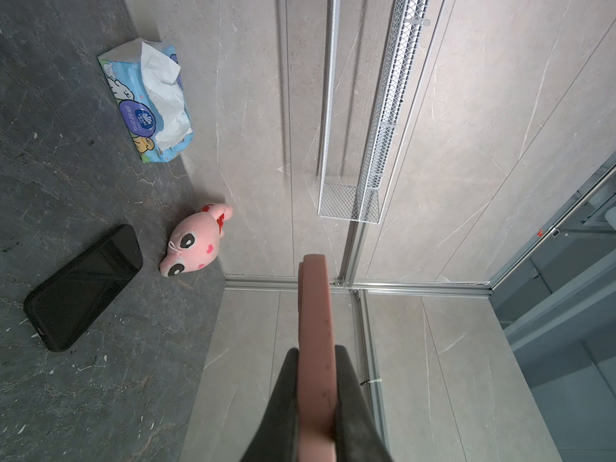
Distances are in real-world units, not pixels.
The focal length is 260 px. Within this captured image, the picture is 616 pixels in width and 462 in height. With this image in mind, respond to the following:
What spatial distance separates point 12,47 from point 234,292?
77.6cm

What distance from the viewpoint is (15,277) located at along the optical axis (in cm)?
25.1

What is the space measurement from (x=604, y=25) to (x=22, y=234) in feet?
2.615

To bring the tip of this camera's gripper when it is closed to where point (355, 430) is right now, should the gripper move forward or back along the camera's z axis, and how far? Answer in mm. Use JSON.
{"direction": "back", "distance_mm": 36}

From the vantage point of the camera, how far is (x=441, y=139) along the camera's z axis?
0.523 metres

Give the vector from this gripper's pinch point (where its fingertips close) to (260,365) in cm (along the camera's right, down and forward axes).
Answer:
(-14.0, 32.2, 69.0)

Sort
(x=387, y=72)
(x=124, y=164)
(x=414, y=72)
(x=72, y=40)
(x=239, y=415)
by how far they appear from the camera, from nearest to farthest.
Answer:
1. (x=72, y=40)
2. (x=124, y=164)
3. (x=387, y=72)
4. (x=414, y=72)
5. (x=239, y=415)

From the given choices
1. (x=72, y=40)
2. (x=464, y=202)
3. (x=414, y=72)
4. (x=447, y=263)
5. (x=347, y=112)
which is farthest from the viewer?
(x=447, y=263)

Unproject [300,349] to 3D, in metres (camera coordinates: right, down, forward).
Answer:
(-0.002, 0.034, 0.082)

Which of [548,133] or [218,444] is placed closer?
[548,133]

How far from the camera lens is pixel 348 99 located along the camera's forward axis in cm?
47.5

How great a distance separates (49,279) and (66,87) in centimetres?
19.1

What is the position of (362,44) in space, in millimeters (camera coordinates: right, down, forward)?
(90, -288, 410)

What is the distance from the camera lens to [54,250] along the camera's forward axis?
0.285 metres

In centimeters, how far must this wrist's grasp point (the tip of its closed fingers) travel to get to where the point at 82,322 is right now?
34.8

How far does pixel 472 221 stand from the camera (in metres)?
0.694

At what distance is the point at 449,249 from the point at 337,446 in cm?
84.3

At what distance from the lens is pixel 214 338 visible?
2.719ft

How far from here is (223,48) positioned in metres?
0.421

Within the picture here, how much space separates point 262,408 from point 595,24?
100.0 centimetres

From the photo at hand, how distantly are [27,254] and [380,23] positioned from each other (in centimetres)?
51.9

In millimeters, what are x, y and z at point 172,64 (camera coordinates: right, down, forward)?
(-182, -211, 346)

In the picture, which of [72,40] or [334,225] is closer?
[72,40]

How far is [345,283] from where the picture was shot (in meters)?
0.894

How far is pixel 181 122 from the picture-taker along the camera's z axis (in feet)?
1.279

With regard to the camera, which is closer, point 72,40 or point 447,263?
point 72,40

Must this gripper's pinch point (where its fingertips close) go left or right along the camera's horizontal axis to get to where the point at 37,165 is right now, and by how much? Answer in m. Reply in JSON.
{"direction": "left", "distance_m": 0.266}
